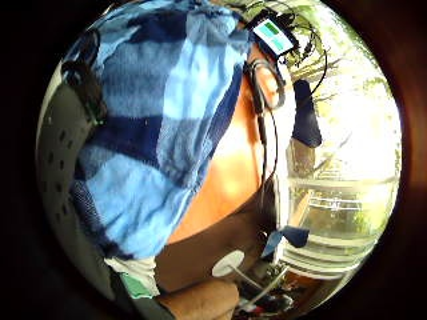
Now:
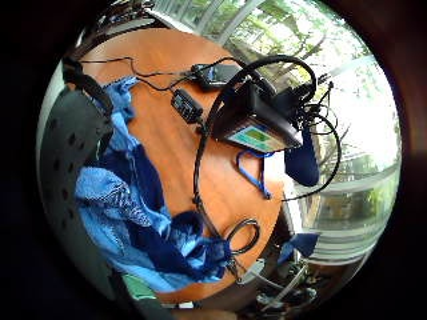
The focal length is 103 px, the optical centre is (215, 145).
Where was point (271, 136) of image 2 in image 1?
[278, 25]
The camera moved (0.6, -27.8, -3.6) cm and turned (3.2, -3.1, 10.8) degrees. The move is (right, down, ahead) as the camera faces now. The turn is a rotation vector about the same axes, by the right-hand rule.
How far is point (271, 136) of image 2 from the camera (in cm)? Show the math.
Same point in image 1: (278, 25)
Lens distortion: too large to triangulate
Depth ~ 15.2 cm
